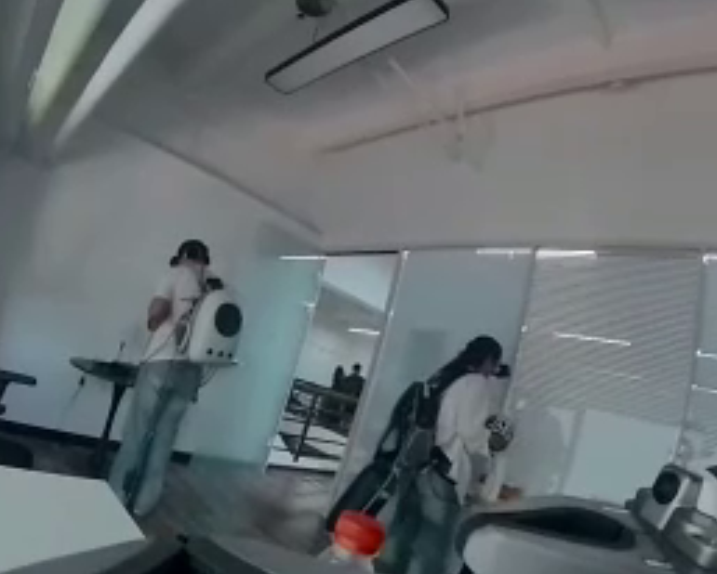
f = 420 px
<question>Verify: point <481, 296> has smaller depth from the camera than point <59, 358>.</question>
<answer>no</answer>
<question>Which sits further from the lens, point <419, 394> or point <397, 165>?</question>
<answer>Point <397, 165>, it's more distant.</answer>
<question>Depth estimate for point <291, 115>, please. Report lengths in feet.</question>
<answer>Somewhere near 12.6 feet.</answer>
<question>How far is point <12, 419> from where the picture was taken, in feet?</question>
<answer>It's about 7.1 feet away.</answer>
<question>How far apart, point to point, are point <397, 165> and point <419, 394>, in feet?</question>
<answer>My estimate is 7.8 feet.</answer>
<question>Say the depth of point <422, 84>. Report lengths in feet.</question>
<answer>Close to 10.9 feet.</answer>
<question>Can you estimate how far point <12, 419> is from point <59, 358>, in feet?</question>
<answer>Just about 1.9 feet.</answer>
